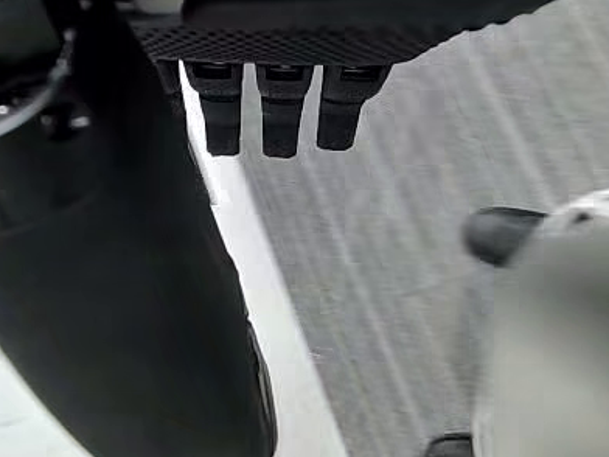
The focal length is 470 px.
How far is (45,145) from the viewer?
4.2cm

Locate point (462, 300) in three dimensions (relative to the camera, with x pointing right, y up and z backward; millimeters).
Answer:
(185, -85, -589)

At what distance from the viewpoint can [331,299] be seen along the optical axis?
65.0 centimetres

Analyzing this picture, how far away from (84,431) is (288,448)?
1.618ft

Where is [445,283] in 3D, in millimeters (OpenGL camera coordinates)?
(167, -66, -595)

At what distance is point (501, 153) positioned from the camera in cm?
57.4

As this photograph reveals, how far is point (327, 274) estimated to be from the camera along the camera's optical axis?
2.137ft

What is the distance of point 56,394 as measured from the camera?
60 mm

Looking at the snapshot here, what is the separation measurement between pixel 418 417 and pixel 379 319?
0.402 ft

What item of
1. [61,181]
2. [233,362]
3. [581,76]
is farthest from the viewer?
[581,76]

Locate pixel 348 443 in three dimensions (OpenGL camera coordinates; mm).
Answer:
(54, -278, -639)

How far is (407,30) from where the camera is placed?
6.4 cm

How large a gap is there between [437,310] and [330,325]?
0.140 m

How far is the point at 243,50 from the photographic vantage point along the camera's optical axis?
6.9 centimetres

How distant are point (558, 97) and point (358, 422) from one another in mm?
461

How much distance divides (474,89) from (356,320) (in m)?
0.325

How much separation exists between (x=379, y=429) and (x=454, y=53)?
481mm

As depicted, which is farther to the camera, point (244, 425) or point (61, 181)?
point (244, 425)

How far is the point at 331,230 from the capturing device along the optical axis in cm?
64.9

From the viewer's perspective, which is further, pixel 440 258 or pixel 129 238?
pixel 440 258

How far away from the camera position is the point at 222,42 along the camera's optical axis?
0.064m

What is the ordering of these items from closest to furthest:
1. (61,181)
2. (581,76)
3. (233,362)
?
(61,181) → (233,362) → (581,76)

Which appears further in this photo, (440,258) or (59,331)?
(440,258)
